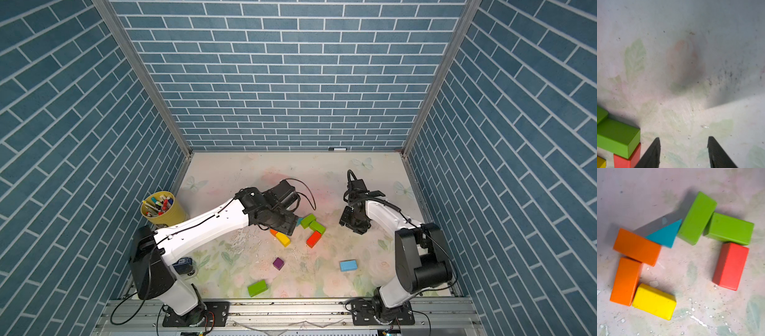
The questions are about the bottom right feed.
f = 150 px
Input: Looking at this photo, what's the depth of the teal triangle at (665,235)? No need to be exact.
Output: The teal triangle at (665,235) sits about 20 centimeters away.
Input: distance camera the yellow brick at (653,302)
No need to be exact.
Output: That's 21 centimeters.
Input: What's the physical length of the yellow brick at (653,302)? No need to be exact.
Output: 6 centimeters end to end.
